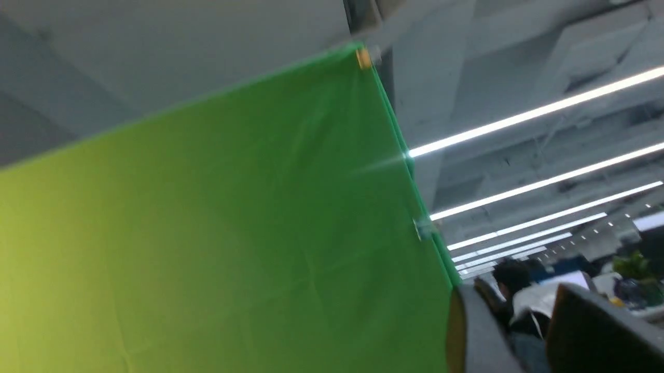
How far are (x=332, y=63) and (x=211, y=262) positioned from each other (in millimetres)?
315

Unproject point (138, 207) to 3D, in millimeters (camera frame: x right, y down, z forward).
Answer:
(-276, 17, 644)

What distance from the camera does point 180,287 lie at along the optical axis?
60.3 centimetres

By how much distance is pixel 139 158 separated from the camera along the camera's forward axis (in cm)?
66.5

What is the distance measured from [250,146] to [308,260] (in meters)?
0.179

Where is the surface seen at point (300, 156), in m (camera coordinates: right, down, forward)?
(-0.055, -0.052, 0.622)

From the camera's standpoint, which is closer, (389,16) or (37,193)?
(37,193)

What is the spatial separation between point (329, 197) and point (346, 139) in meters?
0.081

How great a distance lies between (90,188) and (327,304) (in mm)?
378

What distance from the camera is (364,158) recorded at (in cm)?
60.8

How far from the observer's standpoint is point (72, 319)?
0.618 m

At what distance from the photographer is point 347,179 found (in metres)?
0.604

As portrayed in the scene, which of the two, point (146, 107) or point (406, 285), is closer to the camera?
point (406, 285)

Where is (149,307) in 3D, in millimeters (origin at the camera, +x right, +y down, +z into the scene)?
(-245, 144, 603)

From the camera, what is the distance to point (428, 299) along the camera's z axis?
54.6 centimetres

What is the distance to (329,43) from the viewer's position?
277.3cm

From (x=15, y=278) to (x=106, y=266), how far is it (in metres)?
0.139

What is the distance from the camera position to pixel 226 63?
269.0 cm

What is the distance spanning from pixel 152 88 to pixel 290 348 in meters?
2.499

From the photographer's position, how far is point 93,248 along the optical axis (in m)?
0.640
